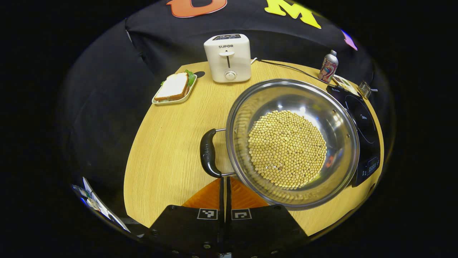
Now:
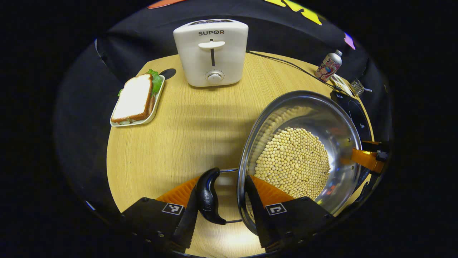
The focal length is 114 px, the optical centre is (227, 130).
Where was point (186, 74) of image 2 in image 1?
[212, 74]
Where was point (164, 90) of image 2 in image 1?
[196, 84]
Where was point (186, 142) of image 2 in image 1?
[207, 114]
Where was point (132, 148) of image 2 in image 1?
[164, 118]
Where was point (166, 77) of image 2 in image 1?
[198, 76]
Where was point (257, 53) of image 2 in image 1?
[267, 61]
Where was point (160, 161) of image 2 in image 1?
[185, 125]
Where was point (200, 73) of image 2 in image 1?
[221, 73]
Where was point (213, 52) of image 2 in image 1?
[228, 58]
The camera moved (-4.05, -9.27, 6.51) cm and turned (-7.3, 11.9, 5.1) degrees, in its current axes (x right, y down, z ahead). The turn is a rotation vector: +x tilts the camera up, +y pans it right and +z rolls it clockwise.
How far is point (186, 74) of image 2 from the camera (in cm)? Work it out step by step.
Match in image 1: (212, 74)
Lens distortion: too large to triangulate
Depth by eye ≈ 18.9 cm
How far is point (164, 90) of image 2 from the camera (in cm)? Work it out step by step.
Match in image 1: (196, 84)
Lens distortion: too large to triangulate
Depth by eye ≈ 22.1 cm
